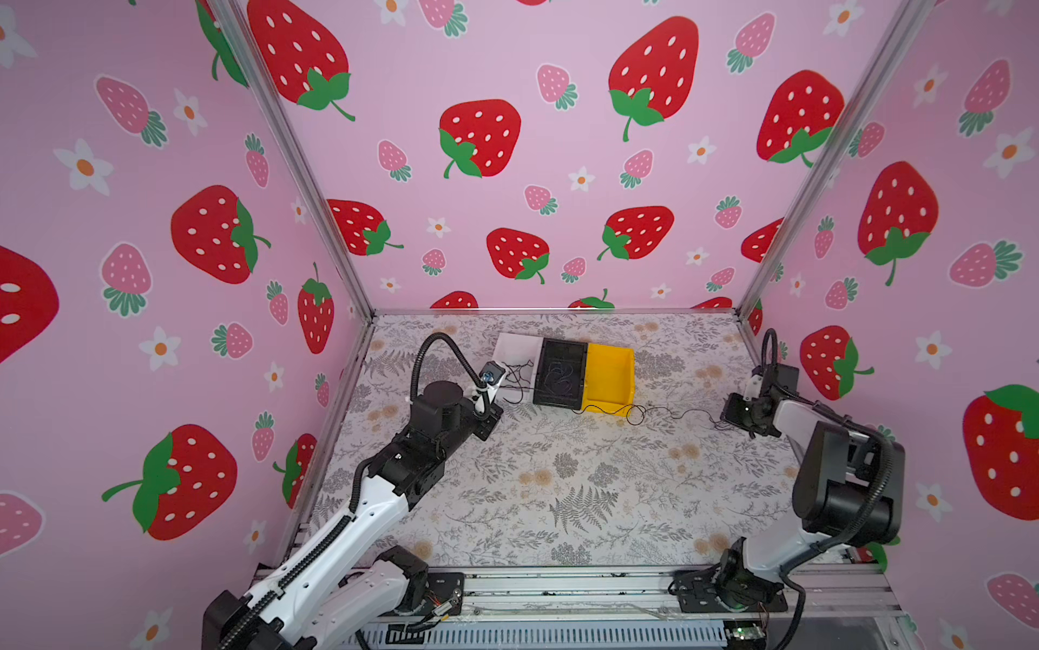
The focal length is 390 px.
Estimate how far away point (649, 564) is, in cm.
79.1
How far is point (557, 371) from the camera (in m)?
1.08
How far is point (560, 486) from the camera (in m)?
0.89
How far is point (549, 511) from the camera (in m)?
0.86
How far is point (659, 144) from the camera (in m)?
0.89
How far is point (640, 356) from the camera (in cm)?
113.3
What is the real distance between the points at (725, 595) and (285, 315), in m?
1.04
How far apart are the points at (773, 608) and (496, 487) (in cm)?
57.9
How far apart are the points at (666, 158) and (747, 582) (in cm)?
87.3
